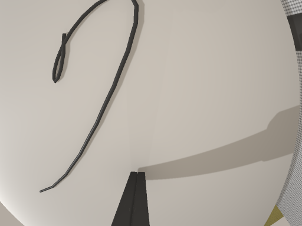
- estimated depth of the surface at (130, 128): 11 cm
- the surface at (146, 8) depth value: 8 cm
- the surface at (111, 128) distance from viewpoint: 11 cm
- 3D dist the surface at (146, 8) to the surface at (85, 218): 28 cm
- range to the surface at (85, 218): 16 cm
